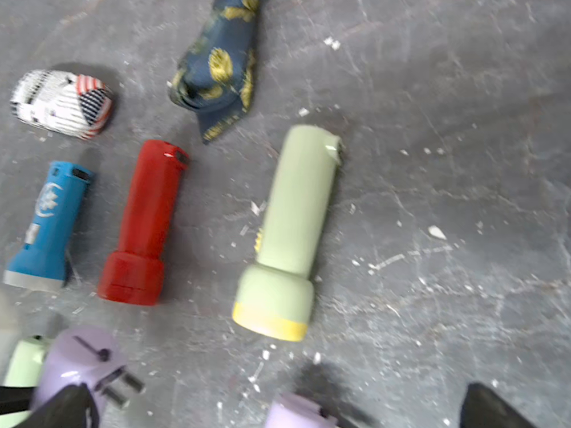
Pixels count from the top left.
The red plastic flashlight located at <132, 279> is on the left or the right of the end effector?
Hmm, left.
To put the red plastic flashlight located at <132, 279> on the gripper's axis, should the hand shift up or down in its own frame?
Go down.
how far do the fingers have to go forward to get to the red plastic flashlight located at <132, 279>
Around 6.2 inches to go.
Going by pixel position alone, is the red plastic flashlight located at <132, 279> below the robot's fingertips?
No.
